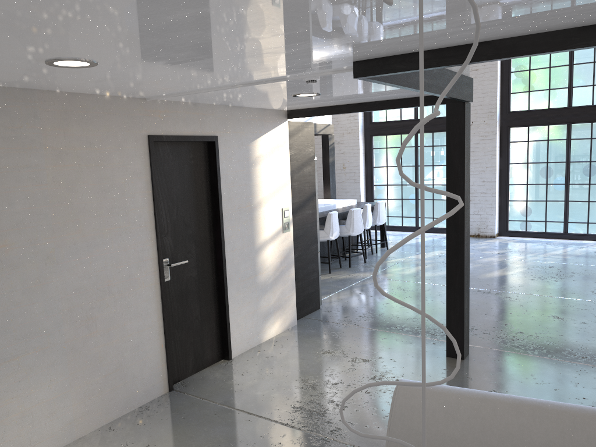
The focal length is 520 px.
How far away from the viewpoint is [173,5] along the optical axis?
5.13 ft

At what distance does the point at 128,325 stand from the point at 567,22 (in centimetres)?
325

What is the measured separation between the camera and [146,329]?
3.91 metres

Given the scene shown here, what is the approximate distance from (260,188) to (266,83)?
6.13ft

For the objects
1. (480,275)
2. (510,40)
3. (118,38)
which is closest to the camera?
(118,38)

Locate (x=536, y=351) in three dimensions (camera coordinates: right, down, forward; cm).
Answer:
(213, 107, 460)

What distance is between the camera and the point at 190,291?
4.36m

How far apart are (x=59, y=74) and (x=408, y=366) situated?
3416mm

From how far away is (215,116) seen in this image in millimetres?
4419

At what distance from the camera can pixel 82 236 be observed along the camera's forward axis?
3.43 metres

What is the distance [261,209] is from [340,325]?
1555 mm

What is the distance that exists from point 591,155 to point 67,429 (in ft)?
32.0

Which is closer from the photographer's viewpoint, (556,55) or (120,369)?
(120,369)

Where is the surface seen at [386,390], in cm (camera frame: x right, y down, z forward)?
(68, 123, 397)

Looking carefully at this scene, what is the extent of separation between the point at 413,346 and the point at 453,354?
42cm

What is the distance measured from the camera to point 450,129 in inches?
168

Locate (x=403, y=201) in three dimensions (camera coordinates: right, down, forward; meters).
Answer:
(2.42, -0.70, 11.81)

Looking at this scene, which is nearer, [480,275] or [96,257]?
[96,257]

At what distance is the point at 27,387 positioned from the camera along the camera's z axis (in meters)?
3.16

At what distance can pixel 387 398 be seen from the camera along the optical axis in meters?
3.85

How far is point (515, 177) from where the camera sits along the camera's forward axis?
34.1ft

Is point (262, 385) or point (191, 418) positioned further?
point (262, 385)

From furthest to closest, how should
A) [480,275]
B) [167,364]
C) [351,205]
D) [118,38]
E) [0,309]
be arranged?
[351,205]
[480,275]
[167,364]
[0,309]
[118,38]
